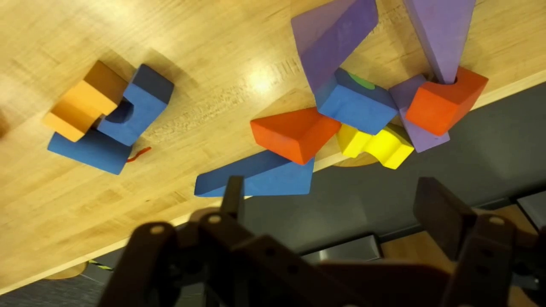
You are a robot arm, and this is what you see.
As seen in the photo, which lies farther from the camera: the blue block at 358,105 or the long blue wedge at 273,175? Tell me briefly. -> The long blue wedge, by depth.
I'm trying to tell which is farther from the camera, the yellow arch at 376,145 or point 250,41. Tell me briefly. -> The yellow arch at 376,145 is deeper.
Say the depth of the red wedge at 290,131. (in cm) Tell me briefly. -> It's roughly 33.6 centimeters from the lens.
